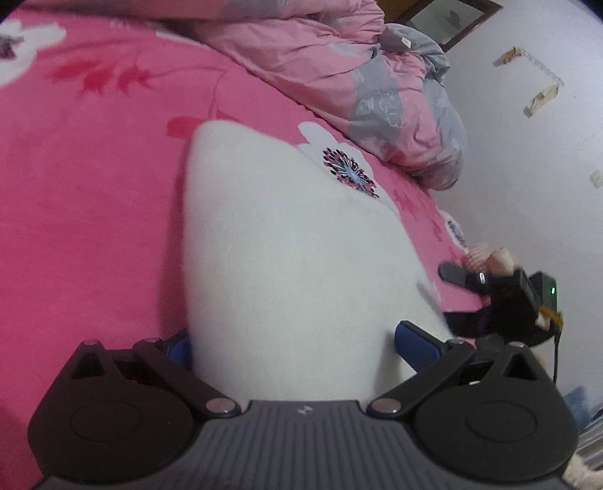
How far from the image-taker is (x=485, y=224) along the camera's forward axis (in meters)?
1.418

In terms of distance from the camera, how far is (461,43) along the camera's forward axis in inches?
57.25

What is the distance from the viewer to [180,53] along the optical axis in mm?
306

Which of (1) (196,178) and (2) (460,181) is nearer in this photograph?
(1) (196,178)

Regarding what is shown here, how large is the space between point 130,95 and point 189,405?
282 mm

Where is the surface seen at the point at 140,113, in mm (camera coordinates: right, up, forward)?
(-150, 132, 200)

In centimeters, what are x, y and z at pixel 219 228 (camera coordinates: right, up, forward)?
(-4.0, 1.3, 12.7)

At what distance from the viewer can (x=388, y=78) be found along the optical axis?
57.4cm

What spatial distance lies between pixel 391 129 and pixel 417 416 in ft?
2.086

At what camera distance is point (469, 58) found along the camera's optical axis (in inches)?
56.18

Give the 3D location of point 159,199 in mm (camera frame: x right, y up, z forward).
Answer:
(-98, 39, 170)

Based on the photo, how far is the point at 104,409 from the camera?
4.8 centimetres

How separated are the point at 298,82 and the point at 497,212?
4.837 feet

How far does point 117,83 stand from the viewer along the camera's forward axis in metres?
0.197

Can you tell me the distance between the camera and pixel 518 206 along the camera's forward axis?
1259 millimetres

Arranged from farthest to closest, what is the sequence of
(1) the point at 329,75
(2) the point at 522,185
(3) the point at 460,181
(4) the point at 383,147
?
(3) the point at 460,181, (2) the point at 522,185, (4) the point at 383,147, (1) the point at 329,75

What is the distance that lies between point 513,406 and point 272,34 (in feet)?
2.020

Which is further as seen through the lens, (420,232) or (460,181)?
(460,181)

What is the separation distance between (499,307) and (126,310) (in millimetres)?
290

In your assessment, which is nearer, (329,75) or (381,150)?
(329,75)

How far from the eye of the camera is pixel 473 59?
1.405 m

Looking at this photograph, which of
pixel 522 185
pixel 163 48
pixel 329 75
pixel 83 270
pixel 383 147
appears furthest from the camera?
pixel 522 185

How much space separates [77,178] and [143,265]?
0.253 ft
